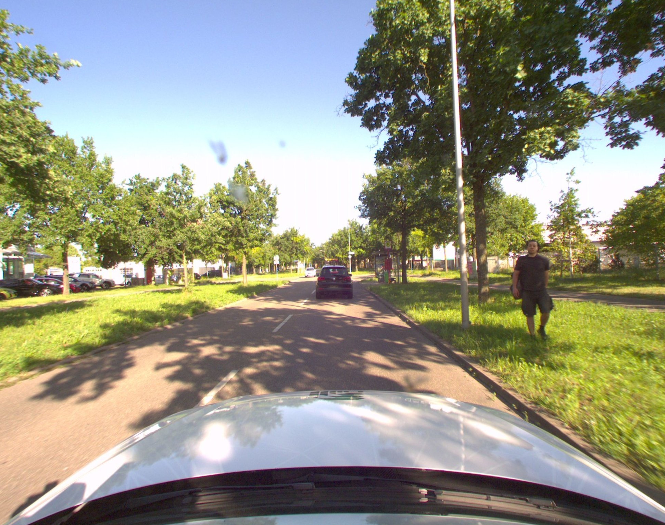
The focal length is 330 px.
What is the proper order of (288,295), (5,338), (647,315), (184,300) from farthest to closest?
(288,295) → (184,300) → (5,338) → (647,315)

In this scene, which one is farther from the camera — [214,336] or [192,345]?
[214,336]

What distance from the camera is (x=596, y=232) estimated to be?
19.4m

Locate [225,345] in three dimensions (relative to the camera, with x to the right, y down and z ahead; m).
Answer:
(-2.20, 1.69, 6.81)

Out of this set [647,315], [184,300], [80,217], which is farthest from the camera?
[80,217]

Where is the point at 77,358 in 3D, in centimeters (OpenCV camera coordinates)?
(-496, 185, 644)

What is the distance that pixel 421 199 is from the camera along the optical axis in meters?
20.9

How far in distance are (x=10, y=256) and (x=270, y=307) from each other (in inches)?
1103

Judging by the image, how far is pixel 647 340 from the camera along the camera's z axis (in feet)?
17.6

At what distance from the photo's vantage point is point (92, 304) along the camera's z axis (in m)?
15.1

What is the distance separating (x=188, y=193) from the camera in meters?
17.5

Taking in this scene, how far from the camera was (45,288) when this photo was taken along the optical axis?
1007 inches

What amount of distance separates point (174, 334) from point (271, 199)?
76.7 ft

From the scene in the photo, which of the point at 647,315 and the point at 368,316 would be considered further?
the point at 368,316

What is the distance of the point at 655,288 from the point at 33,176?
19961 millimetres

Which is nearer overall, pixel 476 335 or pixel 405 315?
pixel 476 335

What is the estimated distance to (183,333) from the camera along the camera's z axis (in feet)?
28.1

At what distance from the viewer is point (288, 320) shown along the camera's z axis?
9.70 m

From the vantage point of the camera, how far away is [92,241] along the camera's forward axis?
2225 cm

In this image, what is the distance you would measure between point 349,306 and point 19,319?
37.5 ft

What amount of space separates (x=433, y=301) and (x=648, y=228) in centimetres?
1526

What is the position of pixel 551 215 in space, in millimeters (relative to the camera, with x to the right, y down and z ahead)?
(11353, -2406, 17243)

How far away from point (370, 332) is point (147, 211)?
31.9 m
